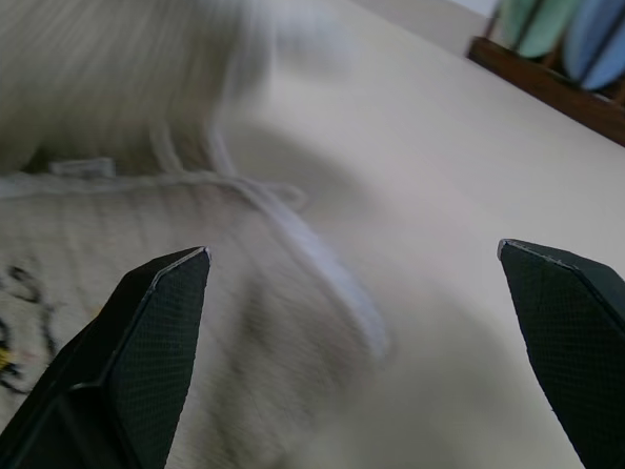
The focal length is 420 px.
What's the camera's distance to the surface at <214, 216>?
Around 7.3 inches.
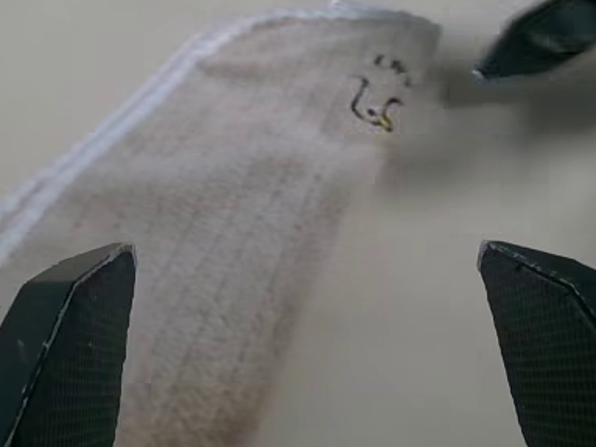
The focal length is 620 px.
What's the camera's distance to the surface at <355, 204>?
Around 8.5 inches.
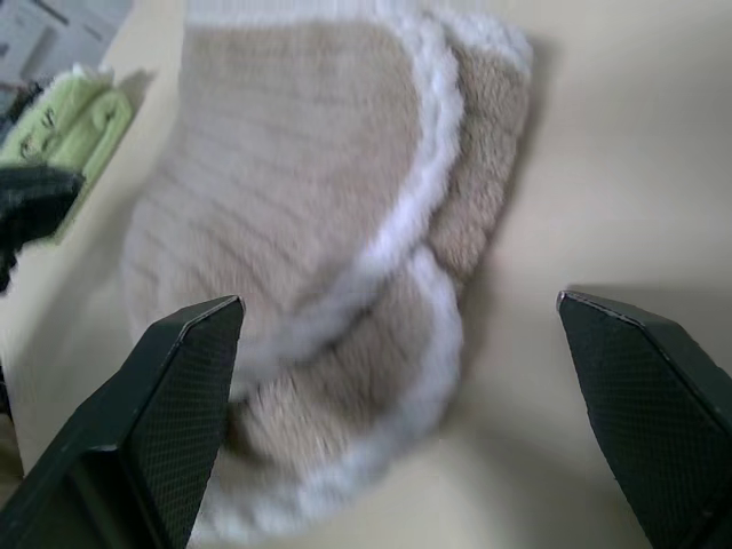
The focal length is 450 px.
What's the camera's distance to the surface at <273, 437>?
Around 4.2 inches.
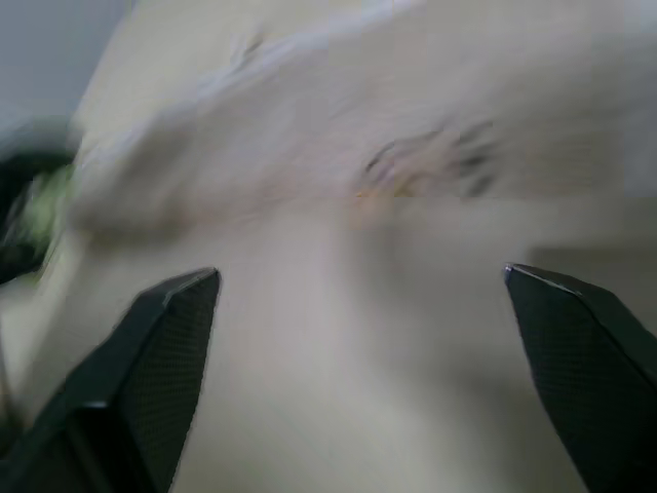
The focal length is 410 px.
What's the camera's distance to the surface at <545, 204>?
Around 4.2 inches.
